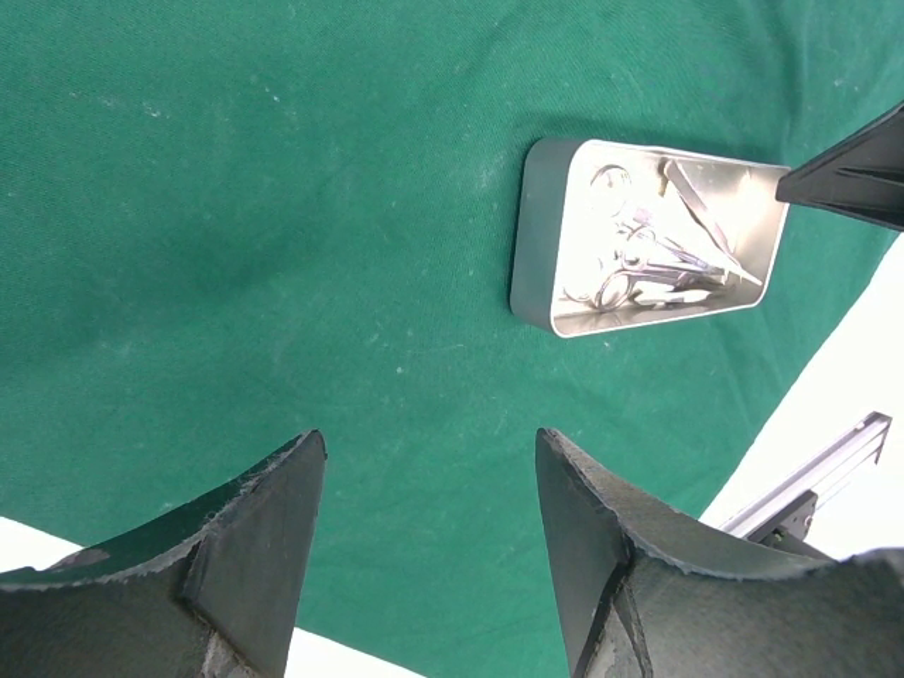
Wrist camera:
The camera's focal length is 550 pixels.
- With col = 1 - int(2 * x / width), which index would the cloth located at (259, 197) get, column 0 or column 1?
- Column 1
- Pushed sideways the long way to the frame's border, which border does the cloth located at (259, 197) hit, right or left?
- Right
